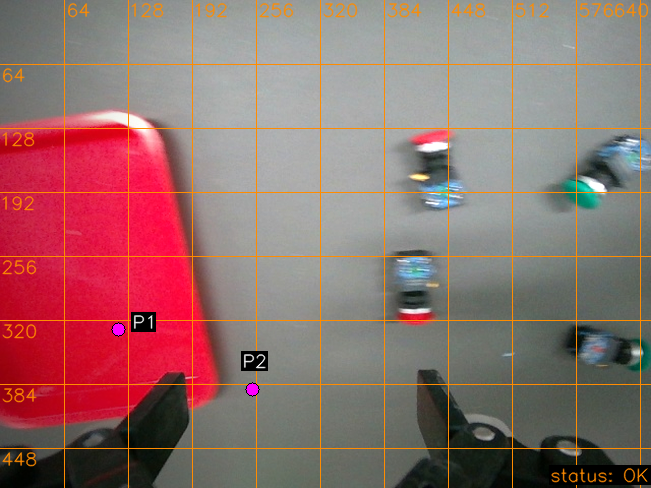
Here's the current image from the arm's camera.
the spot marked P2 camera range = 0.485 metres
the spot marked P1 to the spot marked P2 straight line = 0.174 metres
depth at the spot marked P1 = 0.461 metres
